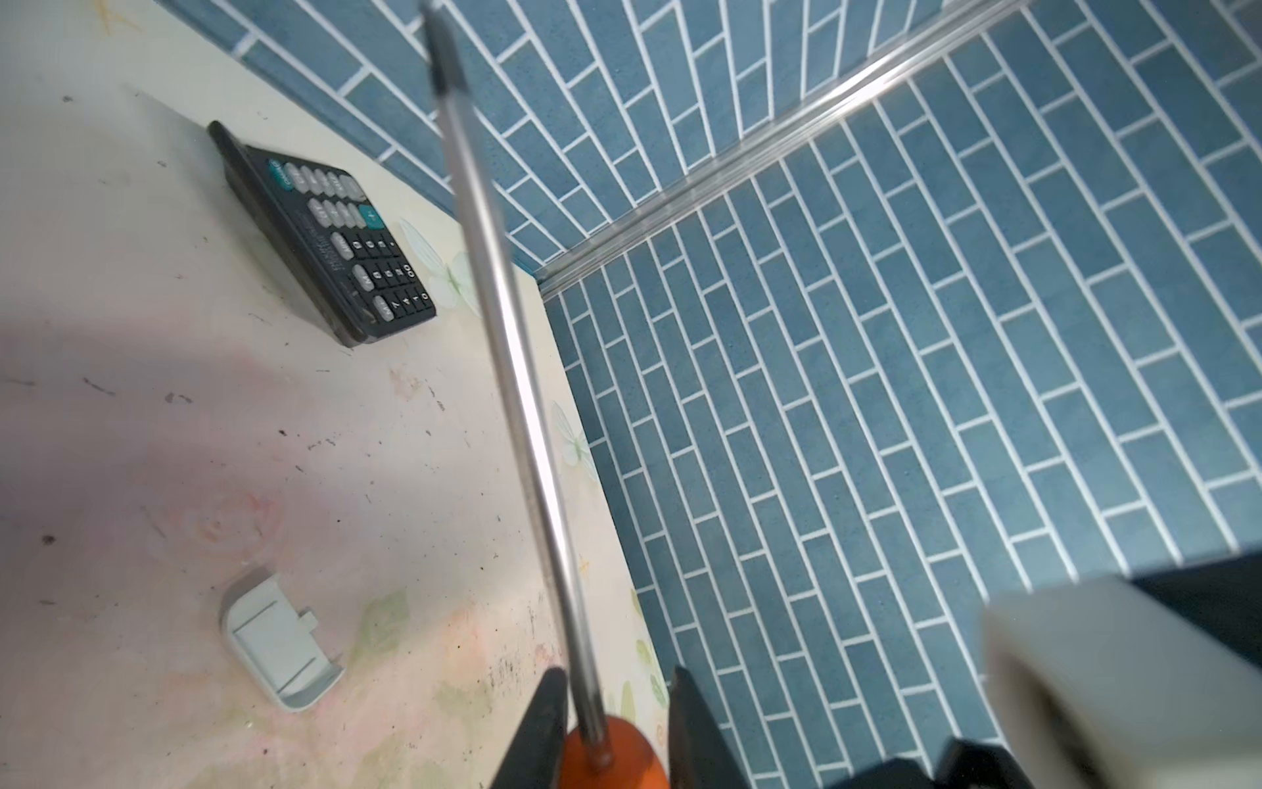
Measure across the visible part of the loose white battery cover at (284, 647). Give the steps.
Physical size: about 5.9 cm
Opposite edges: (242, 591), (321, 696)
Size in the image = sqrt((321 - 242)^2 + (696 - 591)^2) = 131 px
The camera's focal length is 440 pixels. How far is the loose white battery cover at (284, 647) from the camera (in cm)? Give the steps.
Distance from the camera = focal length * physical size / size in the image = 440 * 5.9 / 131 = 19.8 cm
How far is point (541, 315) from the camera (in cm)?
64.2
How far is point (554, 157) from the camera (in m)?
0.522
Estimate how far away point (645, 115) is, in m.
0.512
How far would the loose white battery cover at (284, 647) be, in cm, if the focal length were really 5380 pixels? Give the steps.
Distance from the camera = focal length * physical size / size in the image = 5380 * 5.9 / 131 = 242.3 cm
